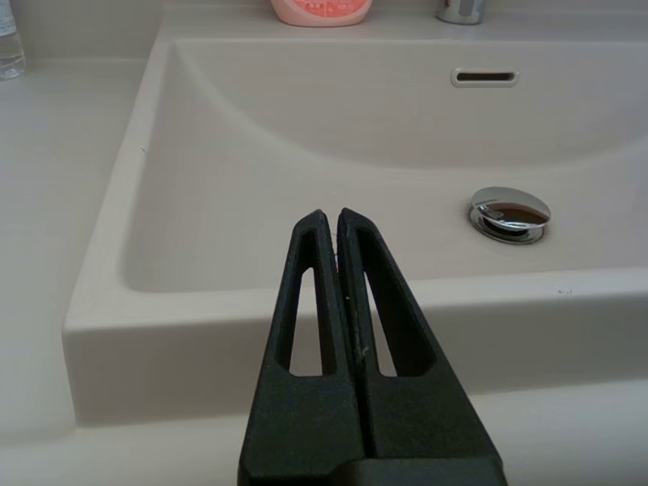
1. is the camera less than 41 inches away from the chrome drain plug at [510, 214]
yep
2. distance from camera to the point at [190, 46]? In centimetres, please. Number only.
41.3
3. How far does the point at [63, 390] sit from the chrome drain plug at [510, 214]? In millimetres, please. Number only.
363
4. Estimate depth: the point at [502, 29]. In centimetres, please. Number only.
50.6
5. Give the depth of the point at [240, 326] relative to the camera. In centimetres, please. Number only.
16.7
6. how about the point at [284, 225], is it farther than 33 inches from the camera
nope
